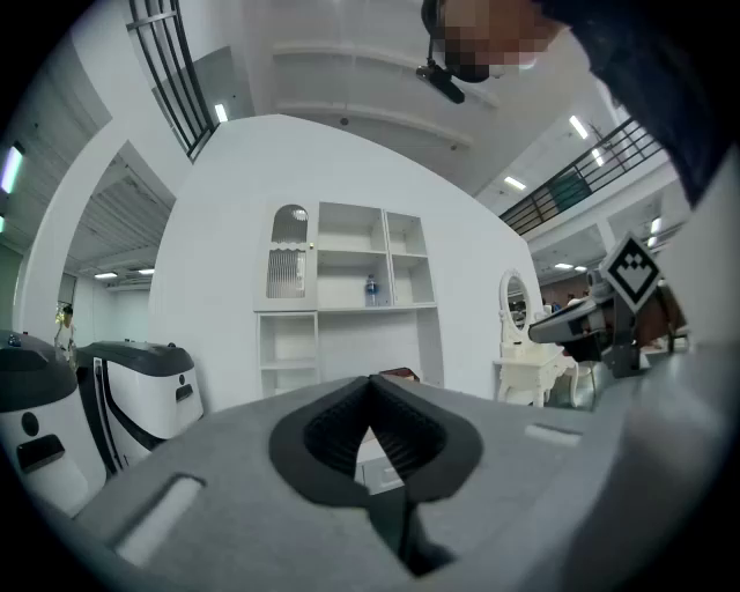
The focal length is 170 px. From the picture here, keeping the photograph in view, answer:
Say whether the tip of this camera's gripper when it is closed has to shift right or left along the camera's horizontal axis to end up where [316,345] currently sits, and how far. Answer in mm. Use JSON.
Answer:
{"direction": "left", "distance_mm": 260}

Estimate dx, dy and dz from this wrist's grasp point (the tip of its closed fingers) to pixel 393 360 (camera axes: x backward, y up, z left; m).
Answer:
(-1.027, -0.412, -0.150)

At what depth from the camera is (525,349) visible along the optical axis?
4.091 ft

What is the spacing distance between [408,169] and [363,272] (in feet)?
4.37

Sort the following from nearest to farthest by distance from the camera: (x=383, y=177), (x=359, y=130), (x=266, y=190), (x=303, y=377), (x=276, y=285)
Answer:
1. (x=276, y=285)
2. (x=303, y=377)
3. (x=266, y=190)
4. (x=383, y=177)
5. (x=359, y=130)

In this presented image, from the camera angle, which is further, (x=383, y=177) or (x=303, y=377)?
(x=383, y=177)

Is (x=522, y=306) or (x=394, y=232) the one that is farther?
(x=522, y=306)

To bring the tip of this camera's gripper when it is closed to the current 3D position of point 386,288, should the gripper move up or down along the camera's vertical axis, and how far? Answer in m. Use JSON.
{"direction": "up", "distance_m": 0.074}

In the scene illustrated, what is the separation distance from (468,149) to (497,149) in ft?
3.15

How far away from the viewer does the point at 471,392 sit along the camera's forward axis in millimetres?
1204

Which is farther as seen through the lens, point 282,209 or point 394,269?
point 394,269

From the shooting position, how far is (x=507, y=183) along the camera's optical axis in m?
3.83

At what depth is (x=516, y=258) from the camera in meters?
1.75

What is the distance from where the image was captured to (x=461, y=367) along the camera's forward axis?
123.2 centimetres

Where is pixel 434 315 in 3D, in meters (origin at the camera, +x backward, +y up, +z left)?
(-1.042, -0.144, -0.395)

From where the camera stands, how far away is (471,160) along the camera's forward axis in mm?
3934

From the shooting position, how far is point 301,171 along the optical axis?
1294 millimetres

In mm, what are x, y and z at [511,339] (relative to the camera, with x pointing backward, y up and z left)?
(-1394, -461, -1369)

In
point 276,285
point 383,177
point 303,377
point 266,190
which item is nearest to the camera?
point 276,285

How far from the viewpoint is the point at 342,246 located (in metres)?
1.18

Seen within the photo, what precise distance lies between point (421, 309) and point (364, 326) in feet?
1.26

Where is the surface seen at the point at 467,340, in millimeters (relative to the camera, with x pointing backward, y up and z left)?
(-1295, -399, -795)

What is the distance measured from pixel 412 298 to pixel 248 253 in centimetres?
122.0

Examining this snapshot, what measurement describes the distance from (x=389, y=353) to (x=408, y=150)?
512.9cm

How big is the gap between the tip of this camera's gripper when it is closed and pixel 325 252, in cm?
89.1

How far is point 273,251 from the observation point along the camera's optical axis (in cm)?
80.1

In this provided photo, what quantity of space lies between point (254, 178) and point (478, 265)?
2176mm
